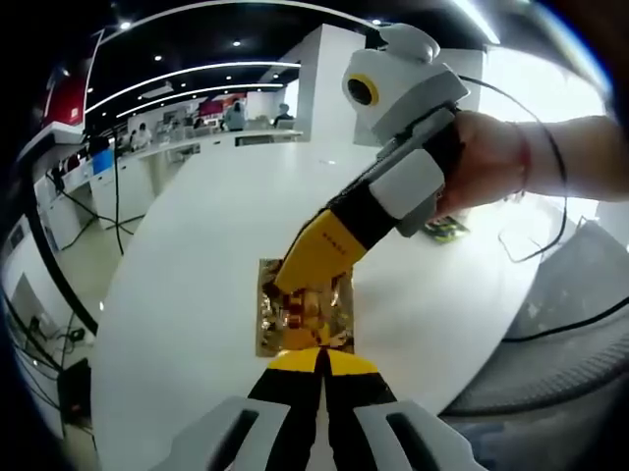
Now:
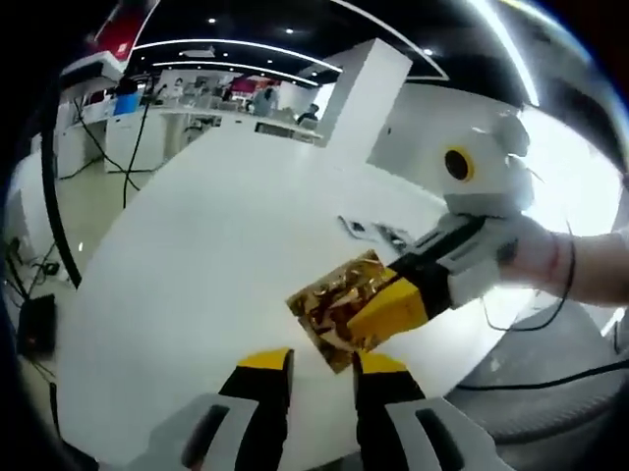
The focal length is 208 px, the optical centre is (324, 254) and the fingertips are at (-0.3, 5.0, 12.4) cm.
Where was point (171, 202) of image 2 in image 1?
[164, 237]
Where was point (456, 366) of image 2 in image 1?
[491, 322]
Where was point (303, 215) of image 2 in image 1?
[296, 211]
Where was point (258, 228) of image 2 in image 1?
[253, 236]
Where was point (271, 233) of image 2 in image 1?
[267, 237]
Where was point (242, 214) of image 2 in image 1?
[234, 228]
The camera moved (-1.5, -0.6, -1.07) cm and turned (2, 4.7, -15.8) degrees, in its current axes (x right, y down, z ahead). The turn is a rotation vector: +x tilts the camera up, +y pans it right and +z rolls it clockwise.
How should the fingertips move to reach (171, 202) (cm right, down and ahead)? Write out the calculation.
Match in image 1: (164, 237)
Lens distortion: significant, but it mostly cancels in the depth
Without the rotation = (164, 237) rotated by (-2, -4.7, 15.8) degrees = (147, 195)
Parallax in x = 147 − 171 = -24 px
Pixels from centre = 147 − 324 = -177 px
Depth = (focal length × move right − pixels from centre × move ahead) / parallax = (208 × (-1.5) − (-177) × (-1.07)) / (-24) = (-312 − 189.39) / (-24) = -501.39 / (-24) = 20.9 cm
Right of the camera ≈ -19.8 cm
Down from the camera ≈ -6.7 cm
Offset = (right, down, depth) − fingertips = (-19.8, -6.7, 20.9) − (-0.3, 5.0, 12.4) = (-19.5, -11.7, 8.5) cm
Between the fingers? no
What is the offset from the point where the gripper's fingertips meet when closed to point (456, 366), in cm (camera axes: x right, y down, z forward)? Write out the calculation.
Match in image 1: (491, 322)
Lens distortion: too large to triangulate
Depth ≈ 16.3 cm
Right of the camera ≈ 13.9 cm
Down from the camera ≈ 11.8 cm
Offset = (right, down, depth) − fingertips = (13.9, 11.8, 16.3) − (-0.3, 5.0, 12.4) = (14.2, 6.8, 3.9) cm
Between the fingers? no
